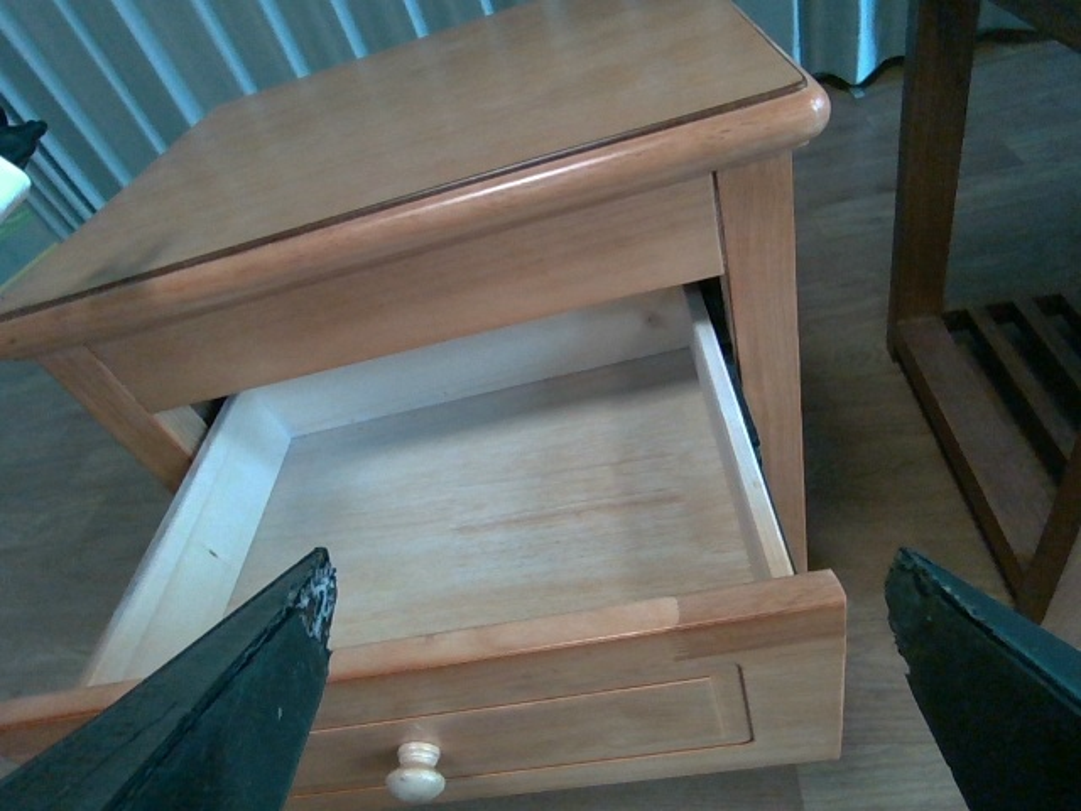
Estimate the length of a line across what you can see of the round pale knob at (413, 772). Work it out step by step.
Real size ~ 2.0 cm
Edge pixels: (391, 772), (438, 772)
Size in the image = 438 - 391 = 47 px
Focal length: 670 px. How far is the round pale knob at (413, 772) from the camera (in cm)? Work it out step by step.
Depth = focal length * real size / size in the image = 670 * 2.0 / 47 = 28.5 cm
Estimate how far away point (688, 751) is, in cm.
30.3
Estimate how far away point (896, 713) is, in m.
0.553
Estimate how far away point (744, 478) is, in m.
0.315
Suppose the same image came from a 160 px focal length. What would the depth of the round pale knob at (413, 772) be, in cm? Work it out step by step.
Depth = focal length * real size / size in the image = 160 * 2.0 / 47 = 6.8 cm
